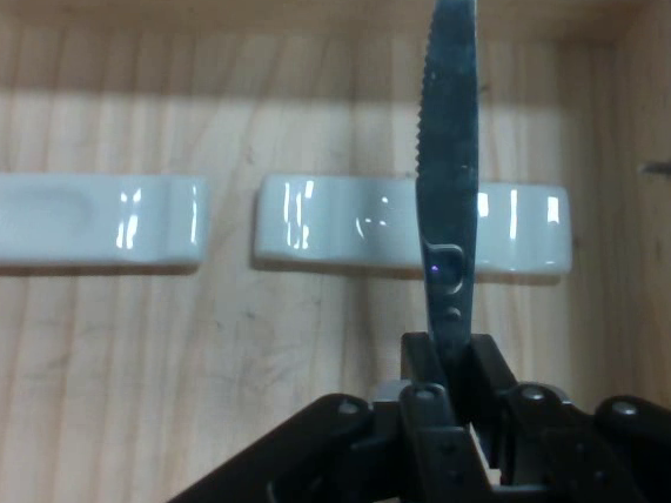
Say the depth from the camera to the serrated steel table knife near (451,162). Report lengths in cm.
16.9cm.
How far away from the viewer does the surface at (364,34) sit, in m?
0.292m.
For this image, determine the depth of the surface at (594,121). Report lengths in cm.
28.6cm.
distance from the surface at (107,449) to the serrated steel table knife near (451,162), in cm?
16.3cm.
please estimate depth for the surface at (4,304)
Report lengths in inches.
10.4in.
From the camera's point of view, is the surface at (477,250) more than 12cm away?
Yep.
